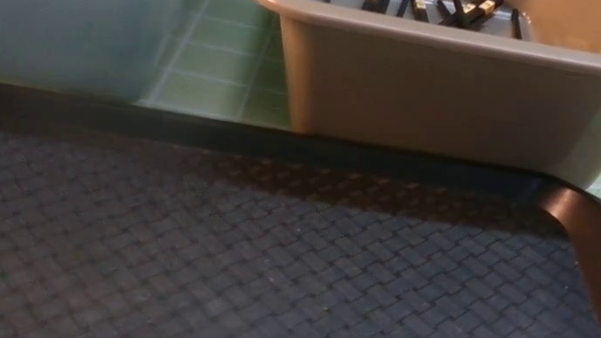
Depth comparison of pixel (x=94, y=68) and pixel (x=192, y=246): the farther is pixel (x=94, y=68).
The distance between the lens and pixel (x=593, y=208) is 35.7 cm.
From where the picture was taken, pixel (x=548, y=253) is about 35.2 cm away.
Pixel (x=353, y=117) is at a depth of 38.7 cm.
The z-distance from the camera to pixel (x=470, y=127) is 37.9 cm.
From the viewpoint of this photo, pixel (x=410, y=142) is 39.4 cm away.
